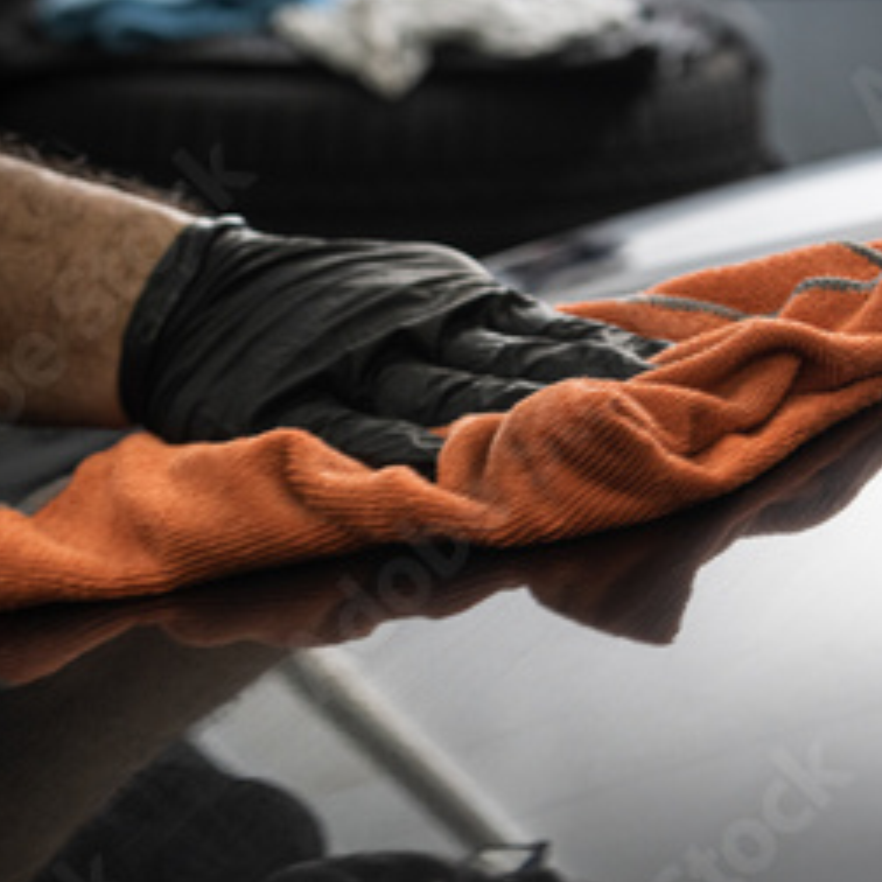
Can you tell me whether the black glove or pixel 470,715 is closer to the camera?
Answer: pixel 470,715
Can you tell me whether the folded cloth near 509,460 or the car tire is closer to the camera?
Answer: the folded cloth
Can you tell me whether the white cloth near 453,15 or pixel 22,733 is closer to the camera?
Answer: pixel 22,733
Can you tell me whether pixel 582,106 or pixel 824,726 is closer to the camera?
Answer: pixel 824,726
What distance is there between the white cloth near 453,15 and the car tire near 383,148? Roughly is fine.
Answer: ~14 cm
Next, the distance between the black glove near 344,344 and pixel 824,726. Roughly is fine.
Answer: ~25 cm
